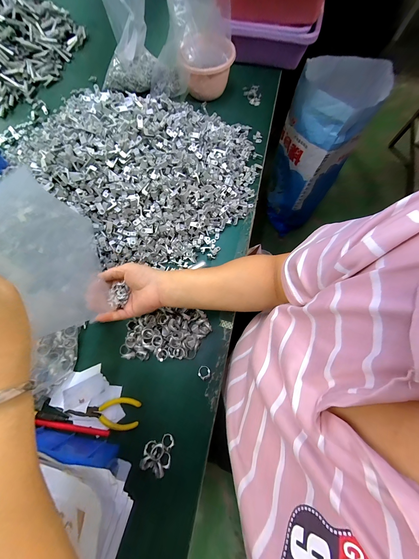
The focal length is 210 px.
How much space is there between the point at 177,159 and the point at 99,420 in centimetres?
48.9

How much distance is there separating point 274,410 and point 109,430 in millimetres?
300

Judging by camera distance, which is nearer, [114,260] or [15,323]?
[15,323]

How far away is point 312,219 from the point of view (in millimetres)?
1243

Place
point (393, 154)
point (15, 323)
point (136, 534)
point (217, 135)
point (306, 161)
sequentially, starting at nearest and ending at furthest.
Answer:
1. point (15, 323)
2. point (136, 534)
3. point (217, 135)
4. point (306, 161)
5. point (393, 154)

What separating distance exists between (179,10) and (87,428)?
0.897m

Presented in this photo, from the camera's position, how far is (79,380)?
14.33 inches

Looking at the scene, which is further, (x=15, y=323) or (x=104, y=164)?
(x=104, y=164)

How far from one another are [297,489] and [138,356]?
0.974 ft

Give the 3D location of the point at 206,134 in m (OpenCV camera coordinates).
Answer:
(-0.007, -0.318, 0.452)

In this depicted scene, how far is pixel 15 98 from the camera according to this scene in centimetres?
58.1

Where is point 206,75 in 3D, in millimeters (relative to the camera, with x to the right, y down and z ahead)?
(-7, -501, 509)

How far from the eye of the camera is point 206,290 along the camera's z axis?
319mm

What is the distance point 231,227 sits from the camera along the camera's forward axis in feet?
1.536

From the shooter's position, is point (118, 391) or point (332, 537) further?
point (118, 391)

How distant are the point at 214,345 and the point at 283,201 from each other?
99.2 cm

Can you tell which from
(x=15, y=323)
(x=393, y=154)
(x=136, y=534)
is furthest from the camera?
(x=393, y=154)

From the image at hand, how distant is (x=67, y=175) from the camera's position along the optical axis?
14.41 inches

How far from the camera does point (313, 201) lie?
1.131m

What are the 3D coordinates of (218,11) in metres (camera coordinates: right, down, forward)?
(0.021, -0.625, 0.483)

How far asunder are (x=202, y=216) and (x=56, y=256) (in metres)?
0.281

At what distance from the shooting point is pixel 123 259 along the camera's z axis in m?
0.418

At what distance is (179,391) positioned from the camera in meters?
0.370
